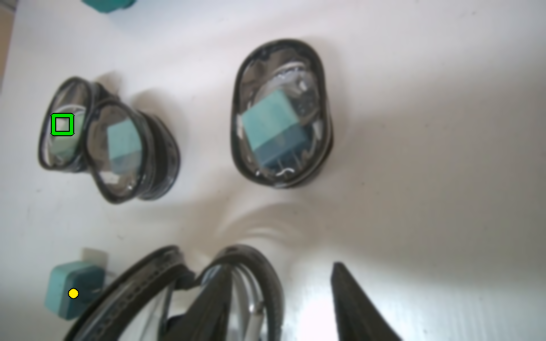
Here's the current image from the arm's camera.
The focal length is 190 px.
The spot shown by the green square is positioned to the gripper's left.
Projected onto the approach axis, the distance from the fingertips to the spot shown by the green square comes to 15.4 centimetres.
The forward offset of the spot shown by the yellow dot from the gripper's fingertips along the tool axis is 5.6 centimetres.
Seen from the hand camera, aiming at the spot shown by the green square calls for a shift up.
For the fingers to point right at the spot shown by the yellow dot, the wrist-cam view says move down.
